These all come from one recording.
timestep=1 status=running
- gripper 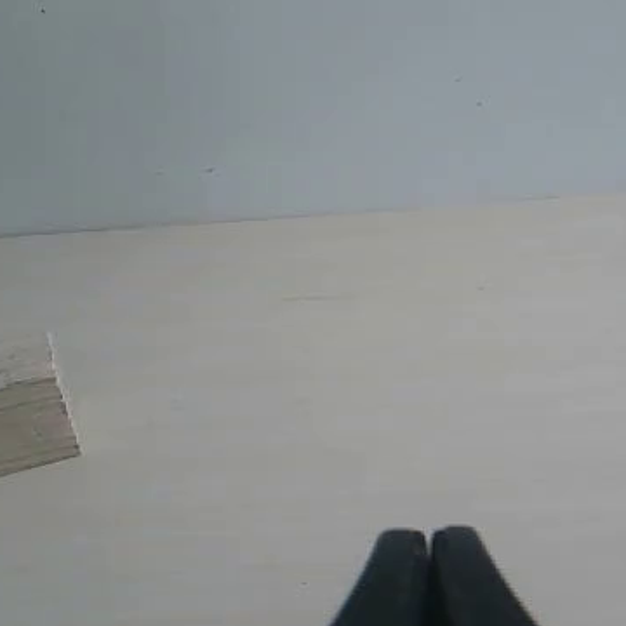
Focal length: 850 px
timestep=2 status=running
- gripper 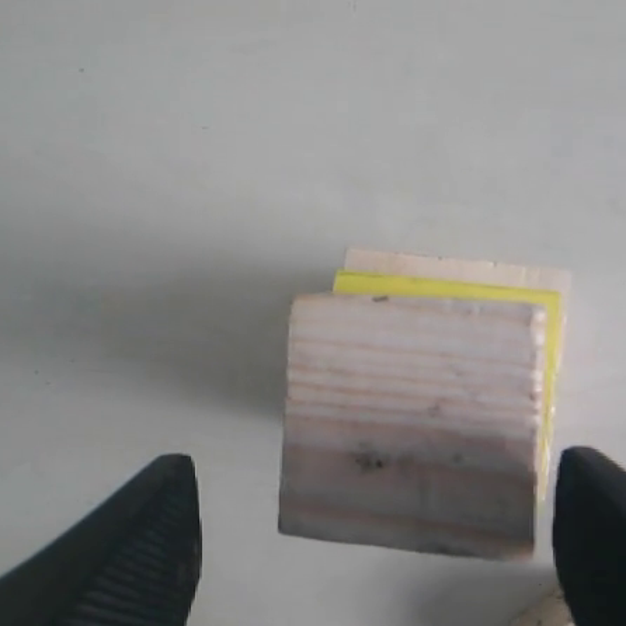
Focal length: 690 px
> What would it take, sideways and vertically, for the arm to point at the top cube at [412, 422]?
Right: 0.7 cm, up: 0.7 cm.
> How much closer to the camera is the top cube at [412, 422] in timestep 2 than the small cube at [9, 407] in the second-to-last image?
27.9 cm.
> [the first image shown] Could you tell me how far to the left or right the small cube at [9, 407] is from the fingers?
Left: 19.3 cm.
